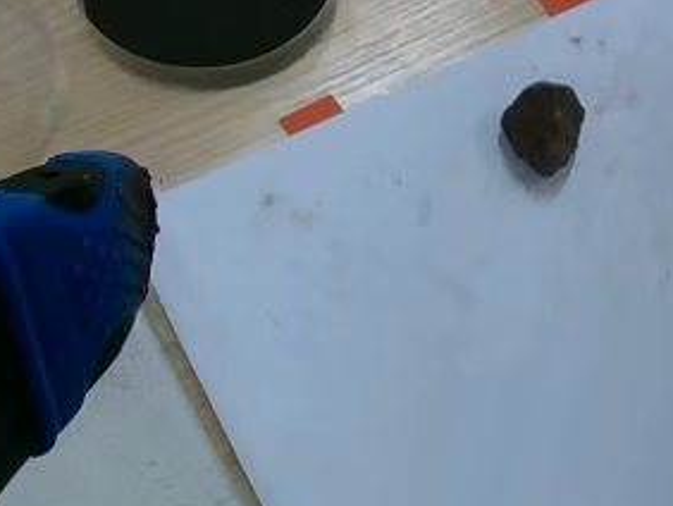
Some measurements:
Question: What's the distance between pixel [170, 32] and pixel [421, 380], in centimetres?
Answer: 13.8

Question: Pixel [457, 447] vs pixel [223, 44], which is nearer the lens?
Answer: pixel [457, 447]

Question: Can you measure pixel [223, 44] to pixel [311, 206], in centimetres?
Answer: 6.3

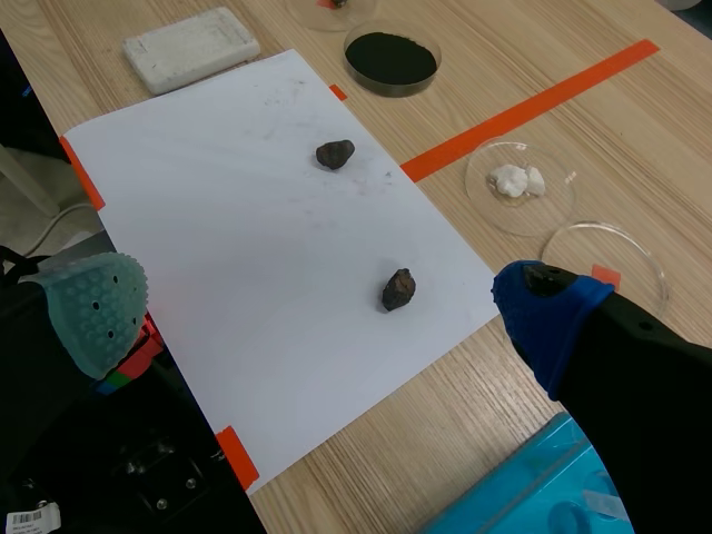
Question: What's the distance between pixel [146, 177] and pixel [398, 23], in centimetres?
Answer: 27.6

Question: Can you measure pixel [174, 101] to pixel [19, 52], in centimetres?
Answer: 14.8

